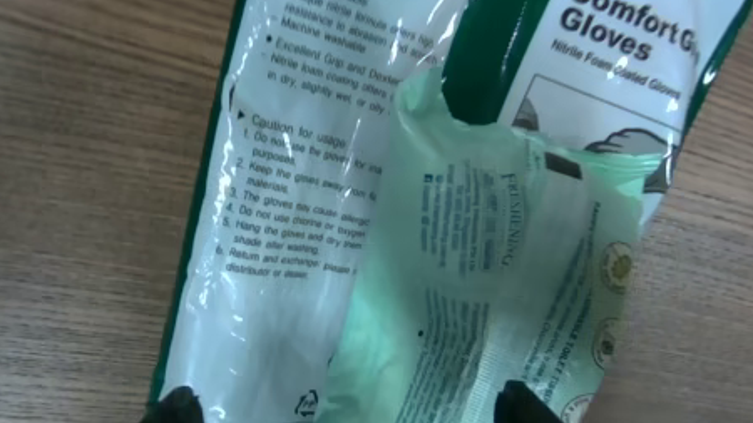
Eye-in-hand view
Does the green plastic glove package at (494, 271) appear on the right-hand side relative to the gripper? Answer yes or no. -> Yes
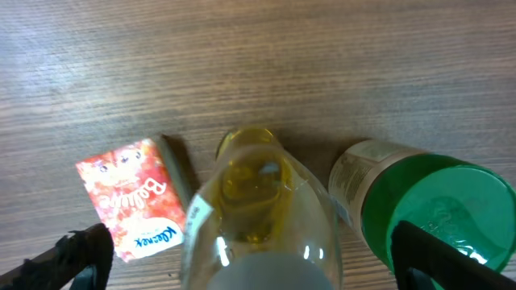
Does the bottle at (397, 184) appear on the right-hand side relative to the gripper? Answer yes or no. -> Yes
